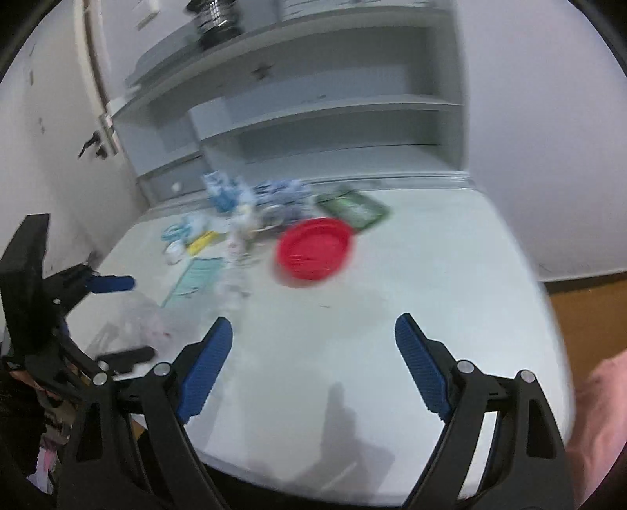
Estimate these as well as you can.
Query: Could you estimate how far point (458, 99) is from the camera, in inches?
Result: 10.5
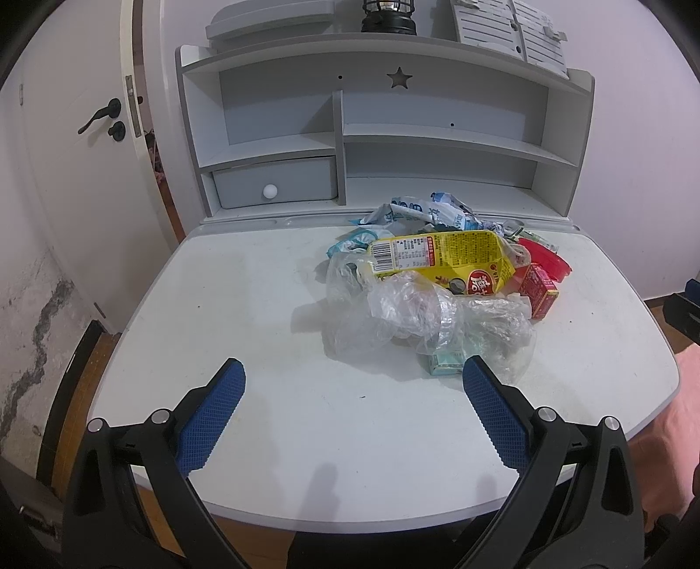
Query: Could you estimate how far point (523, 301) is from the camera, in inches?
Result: 8.8
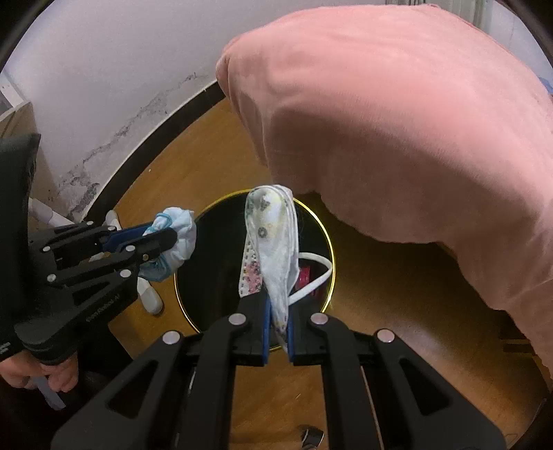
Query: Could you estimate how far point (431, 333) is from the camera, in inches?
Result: 14.4
